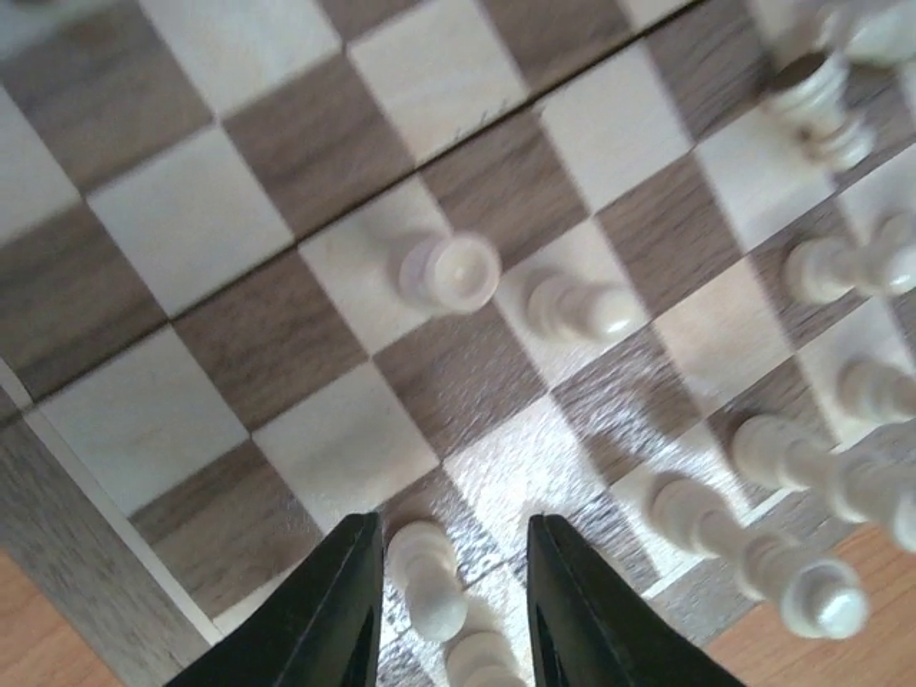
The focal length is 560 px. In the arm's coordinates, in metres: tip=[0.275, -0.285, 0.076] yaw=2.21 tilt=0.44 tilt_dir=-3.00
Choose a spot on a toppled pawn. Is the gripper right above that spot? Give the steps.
Toppled pawn: at (421, 554)
Where the gripper would land: (424, 487)
Gap right in the image ≈ -0.003 m
Gap up in the image ≈ -0.012 m
Image right, in the arm's axes = (cos(yaw), sin(yaw)) = (cos(2.21), sin(2.21)) = (-0.597, 0.803)
Image up, in the arm's axes = (-sin(yaw), cos(yaw)) = (-0.803, -0.597)
Move = gap right * image right + gap up * image up = -0.003 * (-0.597, 0.803) + (-0.012) * (-0.803, -0.597) = (0.011, 0.005) m
Target = tip + move = (0.275, -0.285) + (0.011, 0.005) = (0.286, -0.280) m
Length of the move = sqrt(0.011^2 + 0.005^2) = 0.012 m
Lined up (within 0.02 m)? 0.012 < 0.02, so yes
